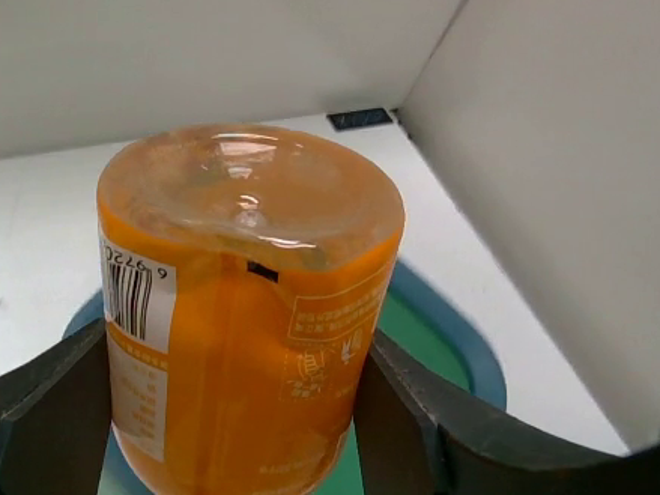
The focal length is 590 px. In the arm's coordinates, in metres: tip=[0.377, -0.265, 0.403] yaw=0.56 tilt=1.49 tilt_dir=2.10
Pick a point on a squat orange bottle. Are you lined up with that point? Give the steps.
Squat orange bottle: pixel (244, 310)
Where the gripper would land, going straight down: (233, 335)
Offset right in the picture: about -0.011 m
Offset up in the picture: about -0.019 m (measured in the arm's xy plane; from this camera angle, the point appears above the landing spot)
Picture right, in the arm's axes = (cos(yaw), sin(yaw)) = (cos(0.56), sin(0.56)) = (0.847, 0.531)
Picture up, in the arm's axes = (-sin(yaw), cos(yaw)) = (-0.531, 0.847)
Move = offset right * picture right + offset up * picture up = -0.011 * (0.847, 0.531) + (-0.019) * (-0.531, 0.847) = (0.001, -0.022) m
New position = tip + move = (0.377, -0.265) + (0.001, -0.022) = (0.378, -0.287) m
Length of the move = sqrt(0.001^2 + (-0.022)^2) = 0.022 m
Lined up (within 0.02 m)? 0.022 >= 0.02, so no
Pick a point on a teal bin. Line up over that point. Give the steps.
Teal bin: pixel (469, 358)
Where the gripper would land, going straight down: (233, 335)
Offset right in the picture: about 0.191 m
Offset up in the picture: about 0.089 m (measured in the arm's xy plane; from this camera angle, the point appears below the landing spot)
Picture right, in the arm's axes = (cos(yaw), sin(yaw)) = (cos(0.56), sin(0.56)) = (0.847, 0.531)
Picture up, in the arm's axes = (-sin(yaw), cos(yaw)) = (-0.531, 0.847)
Move = offset right * picture right + offset up * picture up = 0.191 * (0.847, 0.531) + 0.089 * (-0.531, 0.847) = (0.115, 0.177) m
New position = tip + move = (0.377, -0.265) + (0.115, 0.177) = (0.492, -0.088) m
Length of the move = sqrt(0.115^2 + 0.177^2) = 0.211 m
Lined up to begin with (within 0.02 m)? 0.211 >= 0.02, so no
